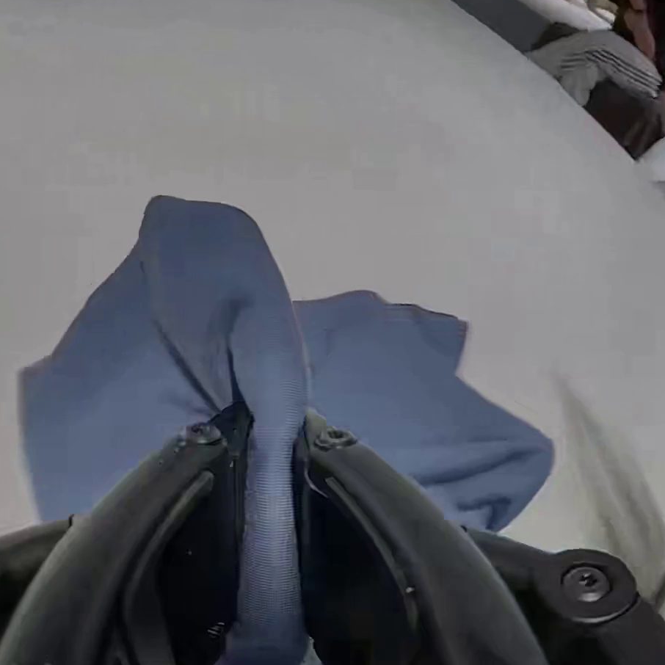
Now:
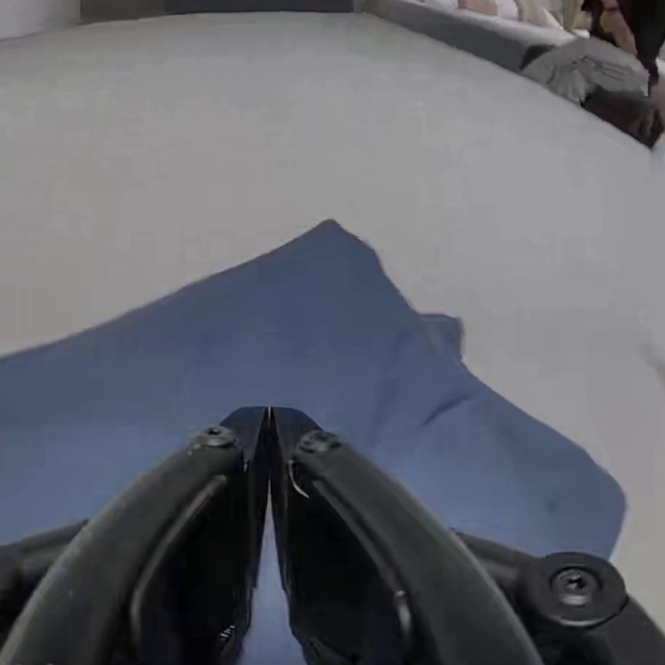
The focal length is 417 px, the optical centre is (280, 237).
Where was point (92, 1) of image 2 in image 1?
out of view
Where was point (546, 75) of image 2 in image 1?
[558, 63]
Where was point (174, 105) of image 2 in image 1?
[219, 65]
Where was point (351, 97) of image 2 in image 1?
[380, 76]
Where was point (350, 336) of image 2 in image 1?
[373, 322]
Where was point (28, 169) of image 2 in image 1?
[87, 125]
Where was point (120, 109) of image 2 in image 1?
[167, 63]
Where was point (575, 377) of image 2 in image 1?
[524, 373]
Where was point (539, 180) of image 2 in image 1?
[533, 192]
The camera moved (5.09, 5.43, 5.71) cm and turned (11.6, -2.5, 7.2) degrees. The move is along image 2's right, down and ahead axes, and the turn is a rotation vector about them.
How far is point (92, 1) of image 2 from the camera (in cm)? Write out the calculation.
In image 1: out of view, so can't triangulate
Estimated depth ≈ 154.8 cm
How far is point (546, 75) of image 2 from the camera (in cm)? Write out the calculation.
In image 1: (558, 63)
Lens distortion: too large to triangulate
Estimated depth ≈ 122.8 cm
